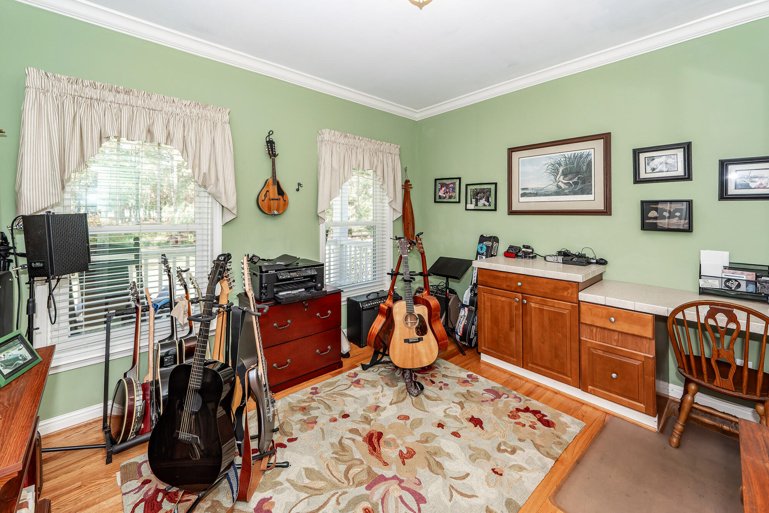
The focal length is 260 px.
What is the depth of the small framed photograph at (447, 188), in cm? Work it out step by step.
Edges: (434, 189), (461, 189)
Actual span: about 34.8 cm
Apparent span = 461 - 434 = 27 px
Depth = focal length * actual span / apparent span = 260 * 34.8 / 27 = 335.1 cm
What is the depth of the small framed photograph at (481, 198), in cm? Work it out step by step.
Edges: (465, 196), (496, 196)
Actual span: about 36.1 cm
Apparent span = 496 - 465 = 31 px
Depth = focal length * actual span / apparent span = 260 * 36.1 / 31 = 302.8 cm
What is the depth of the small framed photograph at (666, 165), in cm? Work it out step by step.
Edges: (632, 164), (691, 161)
Actual span: about 47.2 cm
Apparent span = sqrt((691 - 632)^2 + (164 - 161)^2) = 59 px
Depth = focal length * actual span / apparent span = 260 * 47.2 / 59 = 208.0 cm
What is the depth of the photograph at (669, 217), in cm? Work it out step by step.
Edges: (640, 215), (692, 215)
Actual span: about 41.3 cm
Apparent span = 692 - 640 = 52 px
Depth = focal length * actual span / apparent span = 260 * 41.3 / 52 = 206.5 cm
